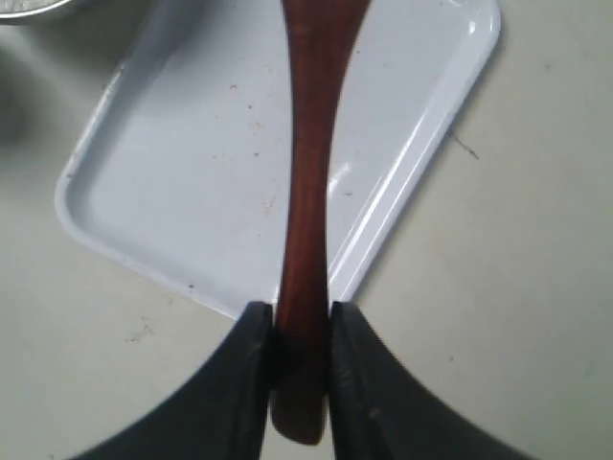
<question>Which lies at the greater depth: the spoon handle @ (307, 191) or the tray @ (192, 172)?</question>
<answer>The tray.</answer>
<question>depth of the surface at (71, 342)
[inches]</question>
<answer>12 in.</answer>
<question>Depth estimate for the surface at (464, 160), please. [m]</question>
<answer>0.31 m.</answer>
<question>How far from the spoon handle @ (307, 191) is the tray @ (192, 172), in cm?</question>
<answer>22 cm.</answer>
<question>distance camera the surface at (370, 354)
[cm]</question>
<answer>9 cm.</answer>
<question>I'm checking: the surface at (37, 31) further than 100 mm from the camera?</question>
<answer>Yes.</answer>
